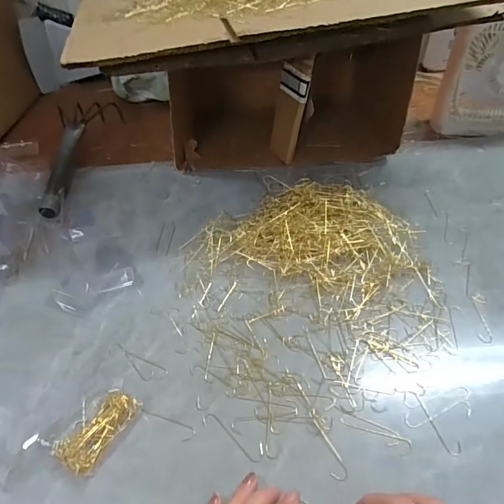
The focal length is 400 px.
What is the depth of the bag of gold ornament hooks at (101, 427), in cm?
36.0
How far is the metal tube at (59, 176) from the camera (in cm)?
62.8
